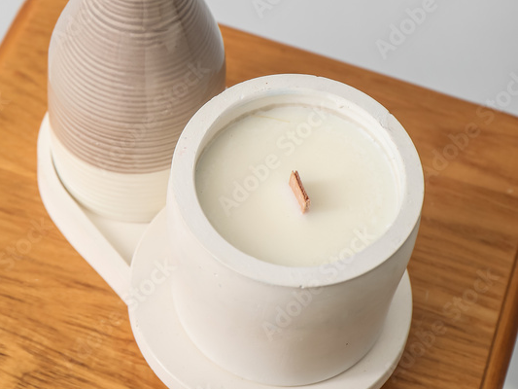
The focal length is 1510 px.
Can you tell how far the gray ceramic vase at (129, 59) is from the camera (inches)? 25.8
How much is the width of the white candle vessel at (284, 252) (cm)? 10.2
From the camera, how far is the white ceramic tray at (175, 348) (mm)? 662
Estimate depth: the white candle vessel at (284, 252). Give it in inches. 23.8
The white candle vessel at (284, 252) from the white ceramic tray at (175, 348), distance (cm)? 8.9
